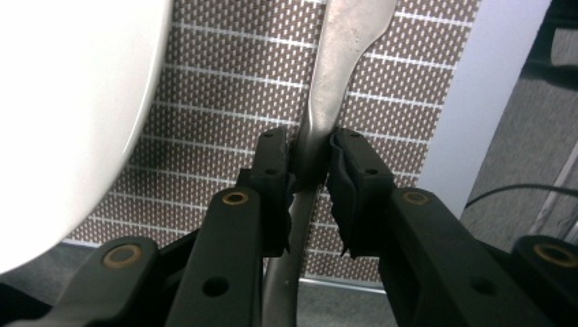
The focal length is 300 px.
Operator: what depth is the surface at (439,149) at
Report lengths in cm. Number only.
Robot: 10.7
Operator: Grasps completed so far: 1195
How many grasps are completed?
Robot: 1195 grasps
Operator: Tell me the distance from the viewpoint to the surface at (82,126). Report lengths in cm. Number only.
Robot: 8.6
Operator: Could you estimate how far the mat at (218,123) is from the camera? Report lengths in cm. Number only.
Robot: 10.4
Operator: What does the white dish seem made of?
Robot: It looks like glazed ceramic.
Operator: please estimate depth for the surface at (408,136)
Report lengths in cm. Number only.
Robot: 10.6
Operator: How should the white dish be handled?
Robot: Lift it gently by the rim and set it down softly so it doesn't chip.
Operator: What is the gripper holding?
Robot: A metal table knife
